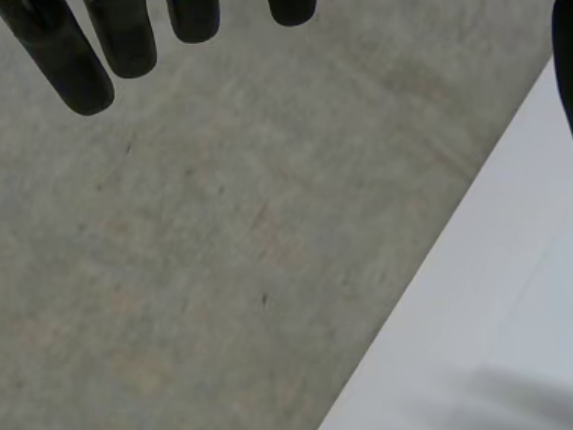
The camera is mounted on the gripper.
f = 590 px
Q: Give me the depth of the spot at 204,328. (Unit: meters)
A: 0.480
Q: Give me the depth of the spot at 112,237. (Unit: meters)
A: 0.471
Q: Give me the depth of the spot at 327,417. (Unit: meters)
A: 0.489
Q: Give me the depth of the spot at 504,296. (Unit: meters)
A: 0.393
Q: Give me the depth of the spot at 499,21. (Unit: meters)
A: 0.574
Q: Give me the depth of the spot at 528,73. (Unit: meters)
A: 0.576
